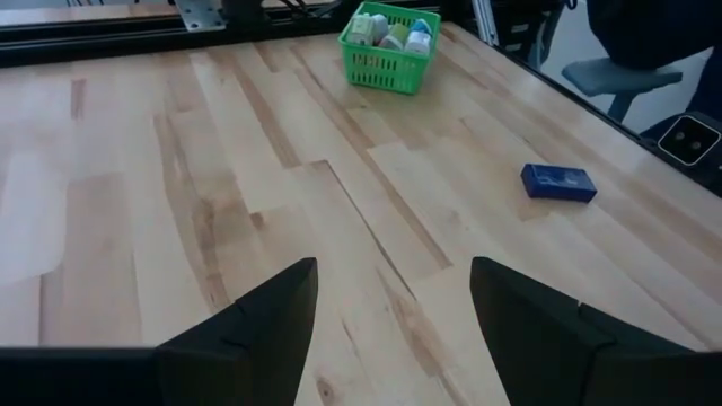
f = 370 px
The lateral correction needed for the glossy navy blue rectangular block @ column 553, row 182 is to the right.
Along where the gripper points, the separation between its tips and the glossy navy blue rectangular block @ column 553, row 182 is 237 mm.
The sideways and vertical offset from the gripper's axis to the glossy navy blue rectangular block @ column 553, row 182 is 169 mm right and 41 mm down.
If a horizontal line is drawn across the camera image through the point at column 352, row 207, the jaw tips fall below it.
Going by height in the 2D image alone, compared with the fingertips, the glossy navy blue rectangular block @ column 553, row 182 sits higher.
